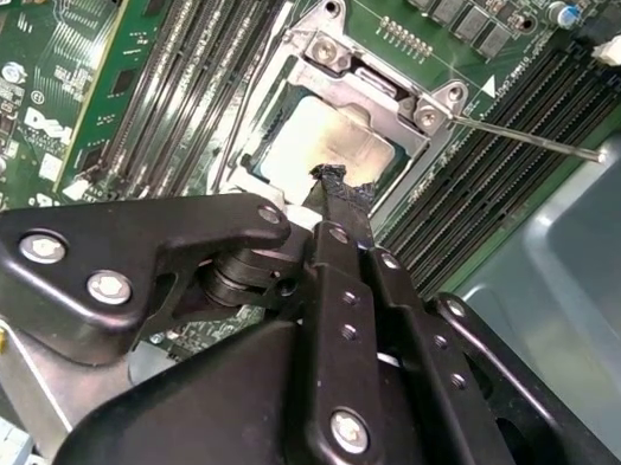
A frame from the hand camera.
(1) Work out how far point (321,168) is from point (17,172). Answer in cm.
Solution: 13.4 centimeters
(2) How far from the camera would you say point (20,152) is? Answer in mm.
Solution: 195 millimeters
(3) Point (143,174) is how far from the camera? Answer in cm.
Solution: 19.5 centimeters
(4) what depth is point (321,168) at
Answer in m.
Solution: 0.173 meters
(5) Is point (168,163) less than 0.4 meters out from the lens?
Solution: Yes
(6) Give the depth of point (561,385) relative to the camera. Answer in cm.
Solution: 15.7 centimeters
